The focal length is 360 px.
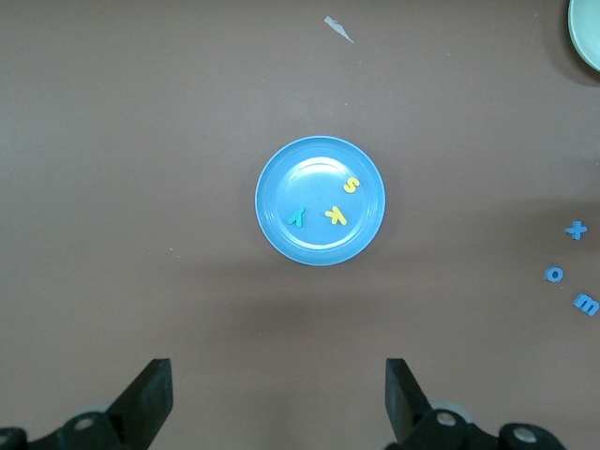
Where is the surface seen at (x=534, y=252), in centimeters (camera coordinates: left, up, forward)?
(-37.7, -3.8, 58.6)

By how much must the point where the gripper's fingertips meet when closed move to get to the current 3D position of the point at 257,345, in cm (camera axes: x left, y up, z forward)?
(6.6, -13.2, 44.1)

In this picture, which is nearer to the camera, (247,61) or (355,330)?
(247,61)

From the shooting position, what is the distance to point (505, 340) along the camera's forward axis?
1.981 ft

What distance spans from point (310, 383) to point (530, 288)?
39.7 centimetres

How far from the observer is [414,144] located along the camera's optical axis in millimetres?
564

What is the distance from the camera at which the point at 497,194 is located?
1.883 feet

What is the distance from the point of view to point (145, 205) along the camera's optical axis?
1.892 feet

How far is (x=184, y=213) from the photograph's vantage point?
0.578m

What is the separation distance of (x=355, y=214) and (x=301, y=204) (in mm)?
86

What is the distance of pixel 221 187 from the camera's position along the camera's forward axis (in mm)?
573

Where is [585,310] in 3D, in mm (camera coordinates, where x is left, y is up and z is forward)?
(-466, -135, 594)

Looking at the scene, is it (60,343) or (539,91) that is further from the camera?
(60,343)

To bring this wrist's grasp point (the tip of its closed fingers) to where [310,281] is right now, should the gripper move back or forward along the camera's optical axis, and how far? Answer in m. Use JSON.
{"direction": "forward", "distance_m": 0.428}

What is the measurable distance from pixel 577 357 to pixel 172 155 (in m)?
0.746

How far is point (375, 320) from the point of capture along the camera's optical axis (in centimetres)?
59.9

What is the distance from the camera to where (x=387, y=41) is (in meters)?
0.544

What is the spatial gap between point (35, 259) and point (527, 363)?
2.744 feet

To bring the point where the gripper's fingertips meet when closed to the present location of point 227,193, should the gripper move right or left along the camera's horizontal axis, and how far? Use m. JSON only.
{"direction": "left", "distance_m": 0.109}

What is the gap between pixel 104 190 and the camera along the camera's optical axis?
574 mm

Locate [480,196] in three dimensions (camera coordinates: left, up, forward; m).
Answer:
(-0.282, 0.052, 0.574)

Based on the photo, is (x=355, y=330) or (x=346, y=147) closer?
(x=346, y=147)

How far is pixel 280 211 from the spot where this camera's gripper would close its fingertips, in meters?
0.415

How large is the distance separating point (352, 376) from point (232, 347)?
0.208 meters

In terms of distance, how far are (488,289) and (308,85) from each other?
0.436 meters
